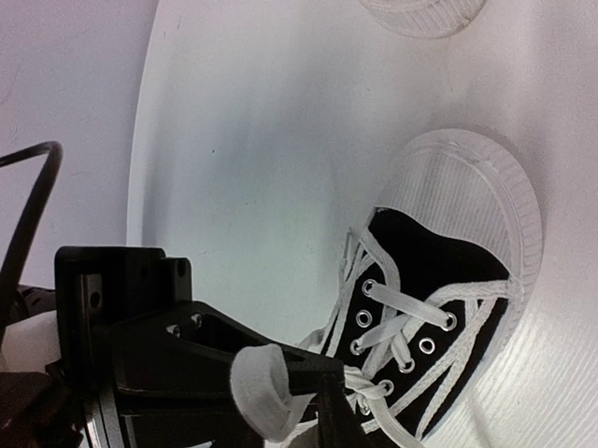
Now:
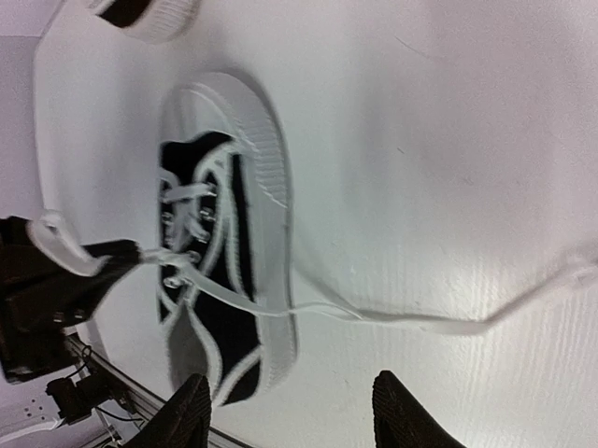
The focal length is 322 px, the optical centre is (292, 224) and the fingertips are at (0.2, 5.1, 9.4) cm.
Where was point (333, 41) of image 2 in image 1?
out of view
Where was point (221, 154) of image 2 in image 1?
[487, 291]
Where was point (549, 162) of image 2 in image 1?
out of view
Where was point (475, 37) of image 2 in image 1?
out of view
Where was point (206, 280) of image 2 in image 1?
[394, 423]
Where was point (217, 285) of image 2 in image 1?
[402, 429]
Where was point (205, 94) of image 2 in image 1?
[494, 188]
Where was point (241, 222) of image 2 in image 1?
[464, 374]
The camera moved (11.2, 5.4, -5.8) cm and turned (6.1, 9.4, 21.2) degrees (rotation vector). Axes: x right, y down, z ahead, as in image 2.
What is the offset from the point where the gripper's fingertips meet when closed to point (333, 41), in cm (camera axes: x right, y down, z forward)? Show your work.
In image 1: out of view, so can't triangulate
Depth by eye: about 17.3 cm
Right of the camera: about 2.5 cm
Down from the camera: about -11.1 cm
Offset = (right, down, depth) - fingertips = (2.5, -11.1, 17.3) - (0.2, 5.1, 9.4) = (2.3, -16.2, 7.9) cm
If I closed now, would that point be between the fingertips? no
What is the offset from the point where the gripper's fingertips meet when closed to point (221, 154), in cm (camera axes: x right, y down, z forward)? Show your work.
In image 1: (487, 291)
Lens distortion: too large to triangulate
Depth by eye: about 18.6 cm
Right of the camera: about -4.2 cm
Down from the camera: about -4.2 cm
Offset = (right, down, depth) - fingertips = (-4.2, -4.2, 18.6) - (0.2, 5.1, 9.4) = (-4.4, -9.3, 9.2) cm
If I closed now, would that point be between the fingertips? no
